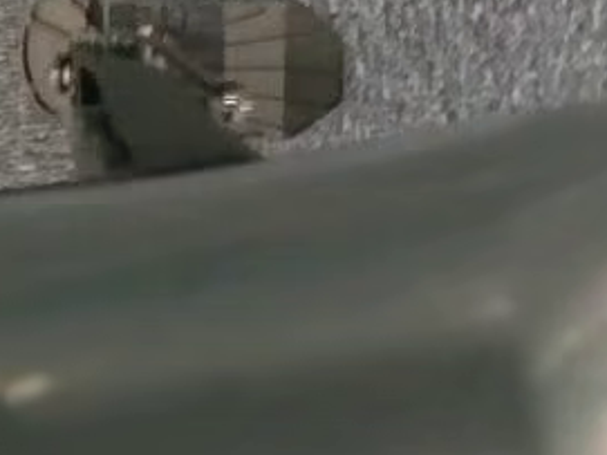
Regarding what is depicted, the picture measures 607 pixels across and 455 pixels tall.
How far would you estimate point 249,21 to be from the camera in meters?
0.56

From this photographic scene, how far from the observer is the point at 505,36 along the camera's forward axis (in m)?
0.55

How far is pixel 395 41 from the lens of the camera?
561mm

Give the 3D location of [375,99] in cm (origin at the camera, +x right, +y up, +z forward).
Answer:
(4.1, 7.7, 57.5)

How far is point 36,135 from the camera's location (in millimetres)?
623

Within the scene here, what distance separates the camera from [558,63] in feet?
1.81

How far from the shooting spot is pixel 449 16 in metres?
0.55

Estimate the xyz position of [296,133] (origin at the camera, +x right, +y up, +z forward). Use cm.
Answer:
(-0.5, 5.7, 57.7)

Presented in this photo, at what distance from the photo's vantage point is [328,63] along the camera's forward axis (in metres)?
0.57

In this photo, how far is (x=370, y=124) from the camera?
582mm

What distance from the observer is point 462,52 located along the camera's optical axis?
1.829ft
